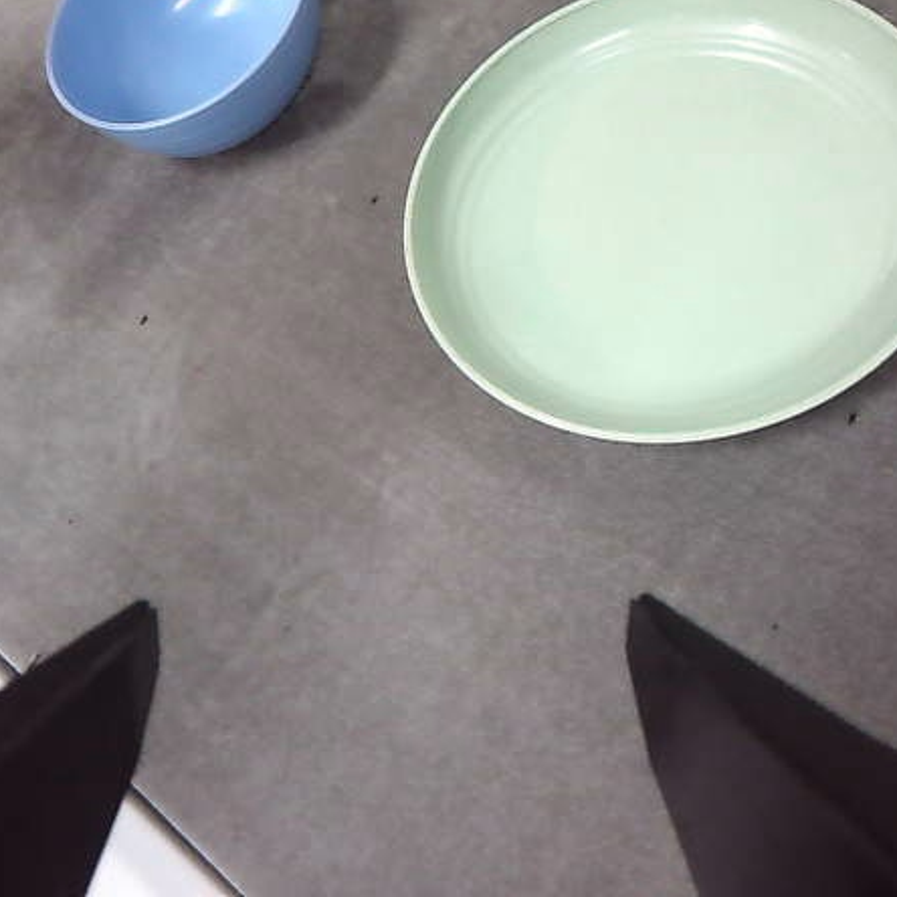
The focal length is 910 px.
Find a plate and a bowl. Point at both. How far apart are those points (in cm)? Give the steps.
Plate: at (689, 201), depth ≈ 36.1 cm
Bowl: at (188, 33), depth ≈ 48.2 cm
Offset in the image plane ≈ 25.3 cm
Depth offset = 48.2 - 36.1 = 12.1 cm
Straight-line distance = √(offset in the image plane² + depth offset²) = √(25.3² + 12.1²) = 28.0 cm
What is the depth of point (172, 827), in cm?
34.2
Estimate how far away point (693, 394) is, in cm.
33.0
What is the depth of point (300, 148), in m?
0.44
